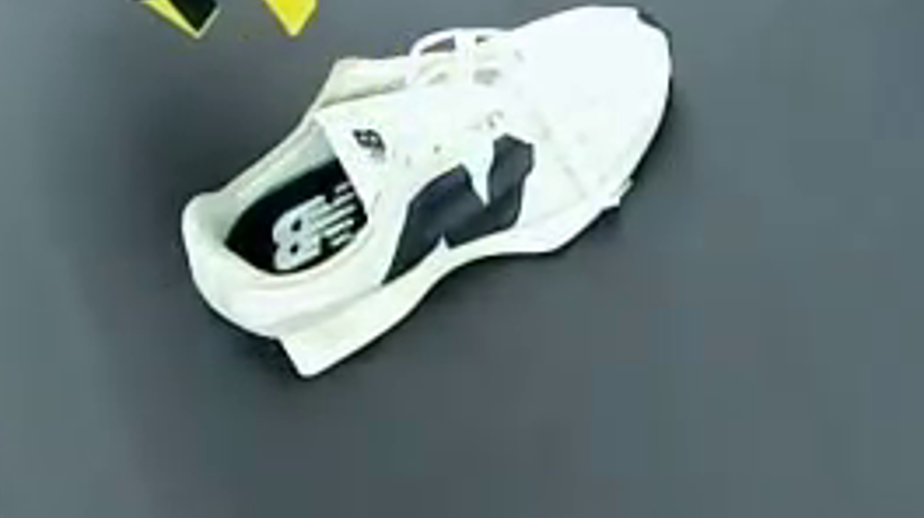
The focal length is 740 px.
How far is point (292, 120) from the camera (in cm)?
47.0
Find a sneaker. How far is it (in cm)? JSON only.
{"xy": [435, 162], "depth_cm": 33.9}
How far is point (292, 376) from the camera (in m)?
0.420
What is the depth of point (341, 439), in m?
0.403
